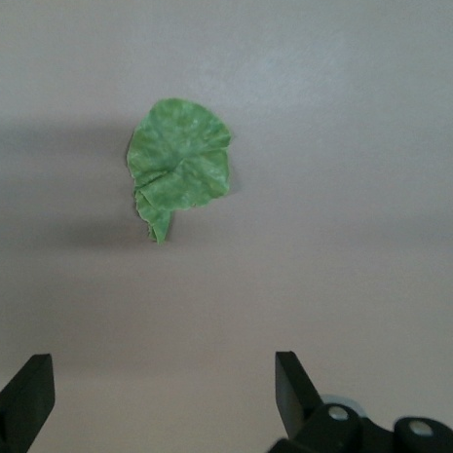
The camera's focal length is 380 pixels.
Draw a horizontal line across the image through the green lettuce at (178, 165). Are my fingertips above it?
no
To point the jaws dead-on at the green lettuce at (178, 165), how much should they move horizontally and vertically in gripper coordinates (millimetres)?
right by 1, up by 90
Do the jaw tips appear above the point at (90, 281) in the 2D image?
no
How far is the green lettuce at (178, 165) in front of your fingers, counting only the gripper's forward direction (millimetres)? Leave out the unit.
236
